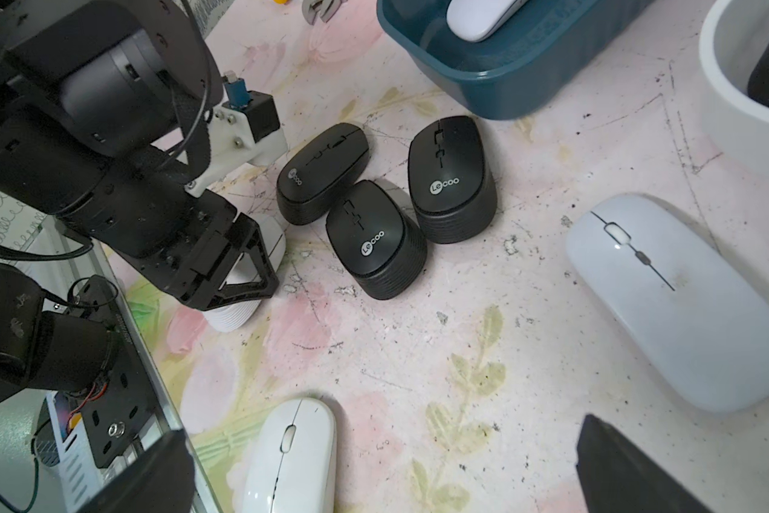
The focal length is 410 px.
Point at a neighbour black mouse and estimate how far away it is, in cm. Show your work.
Position in the image: (329, 162)
Endpoints: (281, 212), (362, 131)
Apparent size = sqrt((362 - 281)^2 + (212 - 131)^2) = 115 px
True size: about 9.5 cm
Distance from the camera = focal length * true size / apparent size = 410 * 9.5 / 115 = 33.9 cm
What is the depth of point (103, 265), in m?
0.49
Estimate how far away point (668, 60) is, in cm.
27.0
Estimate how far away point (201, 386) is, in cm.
34.9
